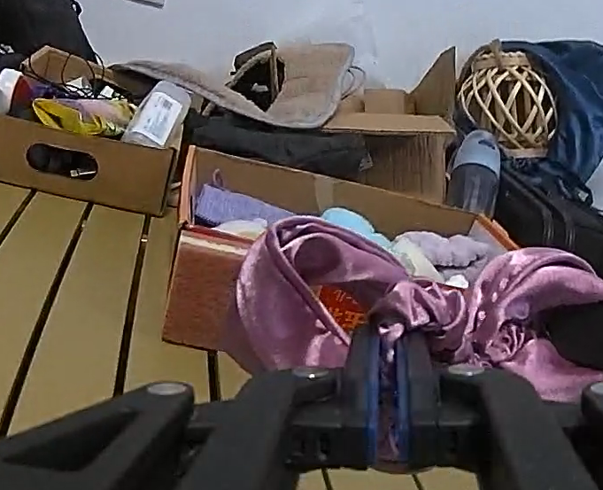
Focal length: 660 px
<question>If I'm looking through this camera, how far away is point x=302, y=384, in centimeters? Round it. Return JSON.</question>
<answer>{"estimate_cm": 11}</answer>
<question>At what distance from the camera does point x=218, y=8 appear, in centimeters? Round it. Return JSON.</question>
<answer>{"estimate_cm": 113}</answer>
<question>distance from point x=135, y=267 to point x=506, y=109, in centimeters? Round it. Return JSON.</question>
<answer>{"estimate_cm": 79}</answer>
<question>What's the depth to point x=311, y=315, in centimeters? Round it. Return JSON.</question>
<answer>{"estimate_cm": 16}</answer>
